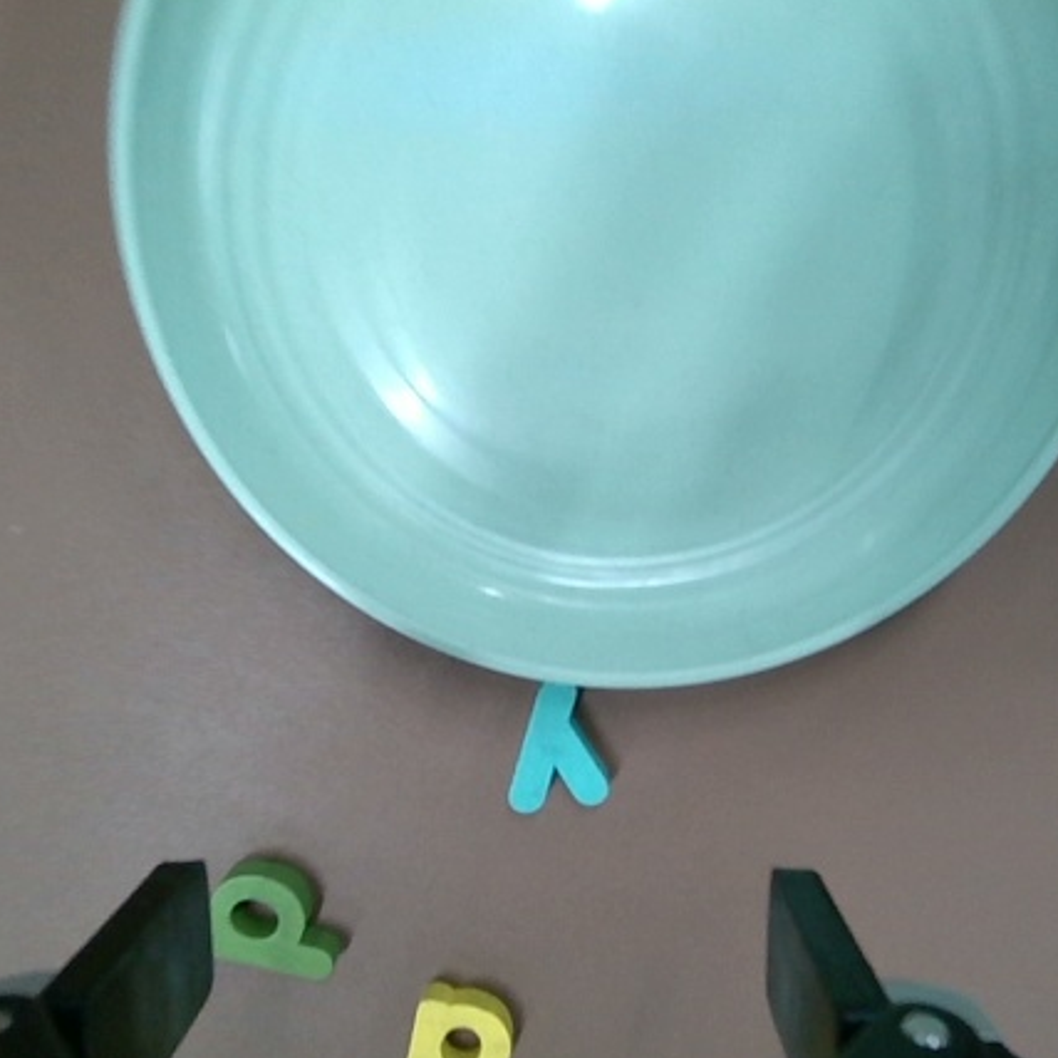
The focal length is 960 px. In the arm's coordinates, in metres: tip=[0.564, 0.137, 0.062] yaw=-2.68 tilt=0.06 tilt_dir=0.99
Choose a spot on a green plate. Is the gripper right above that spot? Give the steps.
Green plate: pixel (630, 291)
Where the gripper would land: (525, 761)
Error right in the image ≈ 0.024 m
Error up in the image ≈ 0.106 m
Image right, in the arm's axes = (cos(yaw), sin(yaw)) = (cos(-2.68), sin(-2.68)) = (-0.895, -0.445)
Image up, in the arm's axes = (-sin(yaw), cos(yaw)) = (0.445, -0.895)
Move = error right × image right + error up × image up = 0.024 × (-0.895, -0.445) + 0.106 × (0.445, -0.895) = (0.026, -0.106) m
Goal = tip + move = (0.564, 0.137) + (0.026, -0.106) = (0.590, 0.031) m
Distance to move = √(0.026² + (-0.106)²) = 0.109 m
Lined up (within 0.02 m)? 0.109 ≥ 0.02, so no
